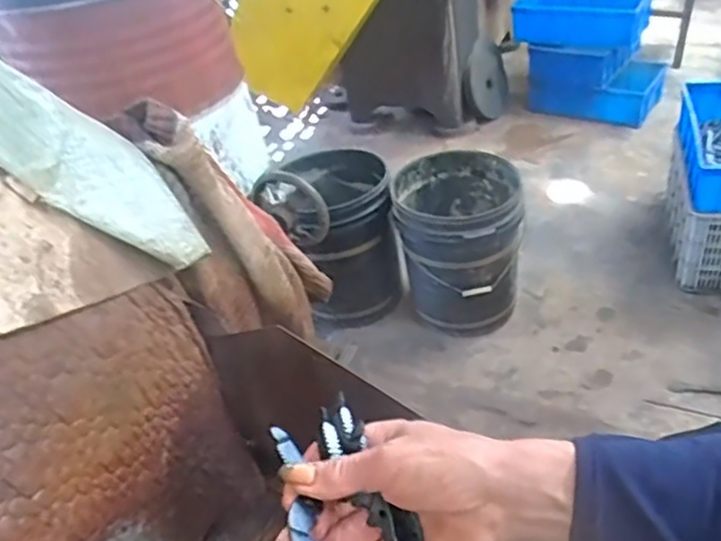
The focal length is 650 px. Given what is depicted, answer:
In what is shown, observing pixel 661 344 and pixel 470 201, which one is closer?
pixel 661 344

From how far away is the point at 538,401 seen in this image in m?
1.638

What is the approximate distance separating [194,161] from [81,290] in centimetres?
16.9

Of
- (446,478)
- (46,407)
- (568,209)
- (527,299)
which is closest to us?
(446,478)

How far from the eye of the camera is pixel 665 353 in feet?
5.747

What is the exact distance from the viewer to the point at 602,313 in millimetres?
1946

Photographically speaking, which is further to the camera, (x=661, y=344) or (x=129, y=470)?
(x=661, y=344)

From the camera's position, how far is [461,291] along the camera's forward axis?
1799mm

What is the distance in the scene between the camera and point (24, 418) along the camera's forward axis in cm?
47.4

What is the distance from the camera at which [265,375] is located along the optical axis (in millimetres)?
614

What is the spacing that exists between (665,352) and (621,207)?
0.767 meters

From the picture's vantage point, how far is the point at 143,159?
62.4 cm

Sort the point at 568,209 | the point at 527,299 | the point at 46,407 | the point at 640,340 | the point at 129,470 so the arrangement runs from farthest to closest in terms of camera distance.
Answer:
the point at 568,209 → the point at 527,299 → the point at 640,340 → the point at 129,470 → the point at 46,407

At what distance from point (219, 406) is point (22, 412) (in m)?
0.198

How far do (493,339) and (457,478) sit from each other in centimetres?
156.4

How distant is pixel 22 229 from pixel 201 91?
56.34 inches

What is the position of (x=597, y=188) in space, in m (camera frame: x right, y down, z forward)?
(0.933, -0.323, 2.491)

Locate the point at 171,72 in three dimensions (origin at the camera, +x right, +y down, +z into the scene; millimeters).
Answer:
(-476, -507, 1775)

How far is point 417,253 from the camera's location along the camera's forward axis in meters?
1.777

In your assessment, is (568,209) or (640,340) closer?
(640,340)

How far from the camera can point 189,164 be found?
2.089 feet

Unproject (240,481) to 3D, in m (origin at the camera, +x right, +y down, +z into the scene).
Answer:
(-0.120, 0.215, 0.676)

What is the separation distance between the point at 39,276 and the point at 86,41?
4.465 ft
